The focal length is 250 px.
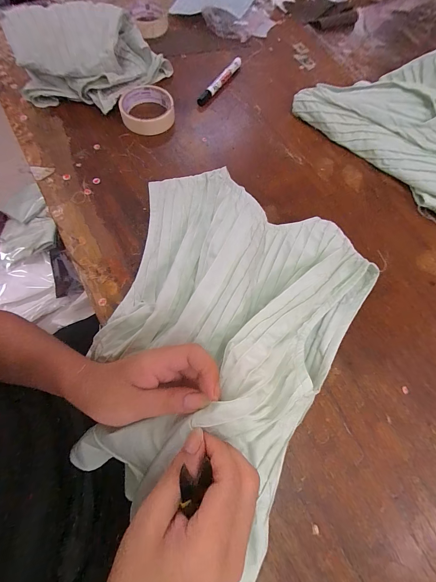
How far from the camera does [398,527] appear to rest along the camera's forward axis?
26.2 cm

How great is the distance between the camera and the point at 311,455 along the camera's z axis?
27.7 cm

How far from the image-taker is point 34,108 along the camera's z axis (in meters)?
0.413

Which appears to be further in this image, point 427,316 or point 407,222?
point 407,222

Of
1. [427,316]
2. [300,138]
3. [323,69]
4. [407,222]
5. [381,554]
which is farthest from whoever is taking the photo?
[323,69]

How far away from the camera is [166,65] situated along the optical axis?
1.520ft

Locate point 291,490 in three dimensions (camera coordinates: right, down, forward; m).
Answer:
(0.074, 0.203, 0.264)

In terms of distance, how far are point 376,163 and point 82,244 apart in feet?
1.563

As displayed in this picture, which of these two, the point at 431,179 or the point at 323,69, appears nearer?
the point at 431,179

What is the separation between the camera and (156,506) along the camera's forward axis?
0.549 ft

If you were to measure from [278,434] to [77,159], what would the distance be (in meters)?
0.469

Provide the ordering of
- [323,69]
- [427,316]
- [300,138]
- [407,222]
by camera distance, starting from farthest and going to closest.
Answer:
[323,69] → [300,138] → [407,222] → [427,316]

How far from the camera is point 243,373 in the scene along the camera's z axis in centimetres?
22.5

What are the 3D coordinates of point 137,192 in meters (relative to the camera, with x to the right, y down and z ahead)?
(-0.124, -0.151, 0.377)

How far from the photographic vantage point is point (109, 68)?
0.395 m

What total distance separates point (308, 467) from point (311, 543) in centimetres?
6.1

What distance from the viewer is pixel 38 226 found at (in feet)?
3.341

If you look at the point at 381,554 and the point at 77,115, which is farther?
the point at 77,115

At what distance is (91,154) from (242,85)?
314mm

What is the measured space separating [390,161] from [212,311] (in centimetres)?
38.2

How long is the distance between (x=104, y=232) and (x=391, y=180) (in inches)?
18.10

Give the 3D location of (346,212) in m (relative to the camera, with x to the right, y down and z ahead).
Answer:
(0.199, -0.123, 0.396)

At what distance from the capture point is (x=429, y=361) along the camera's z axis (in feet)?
1.055
